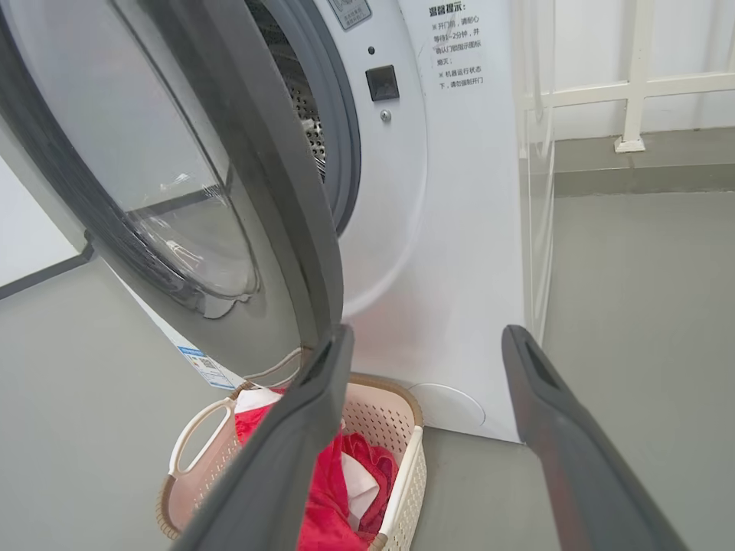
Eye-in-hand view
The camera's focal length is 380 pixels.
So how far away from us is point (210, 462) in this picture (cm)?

approximately 50.2 centimetres

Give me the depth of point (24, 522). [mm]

approximately 643 millimetres

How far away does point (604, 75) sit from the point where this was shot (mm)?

approximately 853 millimetres

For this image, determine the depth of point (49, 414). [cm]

approximately 84.8 centimetres

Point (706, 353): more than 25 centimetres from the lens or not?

yes

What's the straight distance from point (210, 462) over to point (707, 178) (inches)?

approximately 44.8 inches

